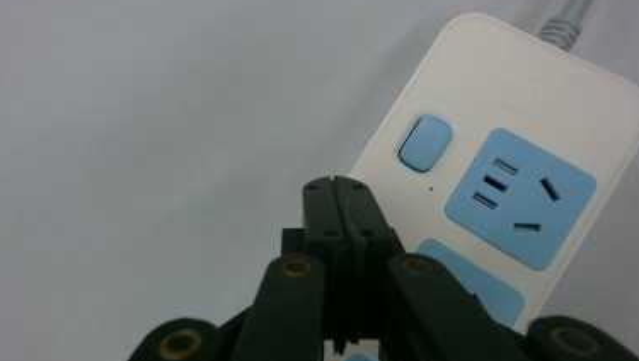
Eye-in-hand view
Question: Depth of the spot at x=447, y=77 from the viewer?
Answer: 0.126 meters

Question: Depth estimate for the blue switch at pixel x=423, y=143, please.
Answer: 0.122 meters

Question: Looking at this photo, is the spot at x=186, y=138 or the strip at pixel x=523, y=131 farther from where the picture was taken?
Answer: The spot at x=186, y=138

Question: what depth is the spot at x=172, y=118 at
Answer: 0.168 meters

